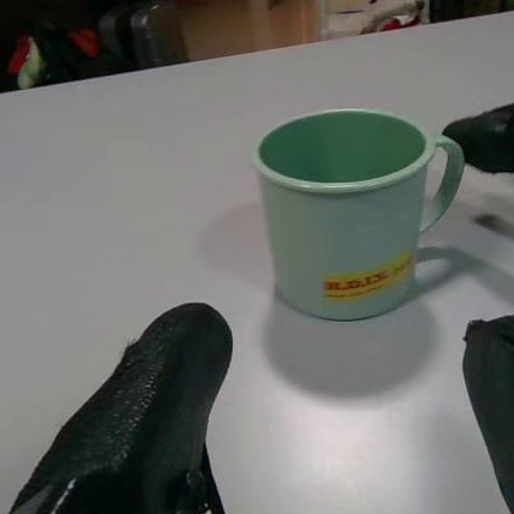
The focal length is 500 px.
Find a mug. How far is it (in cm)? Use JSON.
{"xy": [342, 217], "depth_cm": 22.8}
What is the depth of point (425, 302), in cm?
28.2
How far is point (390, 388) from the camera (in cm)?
24.1
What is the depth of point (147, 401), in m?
0.067
